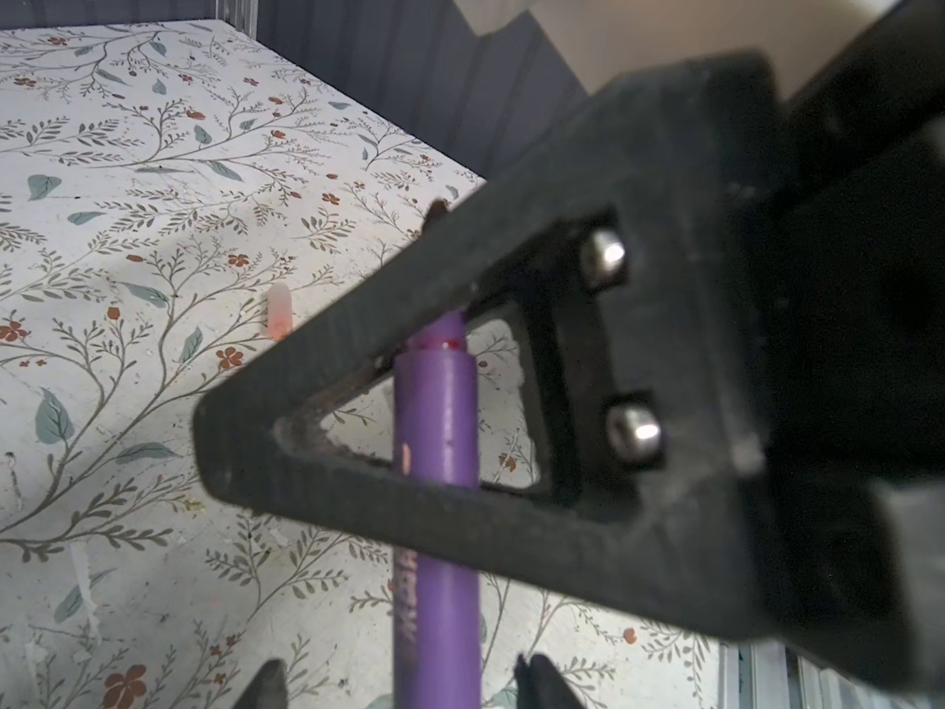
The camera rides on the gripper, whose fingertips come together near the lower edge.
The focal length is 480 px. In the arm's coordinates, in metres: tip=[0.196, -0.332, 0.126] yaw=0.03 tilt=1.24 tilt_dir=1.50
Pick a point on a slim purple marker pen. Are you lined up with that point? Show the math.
Slim purple marker pen: at (438, 701)
Where the gripper would land if lowered vertically: (400, 686)
Gap right in the picture: about 0.003 m
Gap up in the picture: about -0.006 m
Picture right, in the arm's axes = (cos(yaw), sin(yaw)) = (cos(0.03), sin(0.03)) = (1.000, 0.030)
Picture up, in the arm's axes = (-sin(yaw), cos(yaw)) = (-0.030, 1.000)
Move = gap right * picture right + gap up * picture up = 0.003 * (1.000, 0.030) + (-0.006) * (-0.030, 1.000) = (0.003, -0.006) m
Goal = tip + move = (0.196, -0.332) + (0.003, -0.006) = (0.199, -0.338) m
Distance to move = sqrt(0.003^2 + (-0.006)^2) = 0.007 m
Lined up (within 0.02 m)? 0.007 < 0.02, so yes
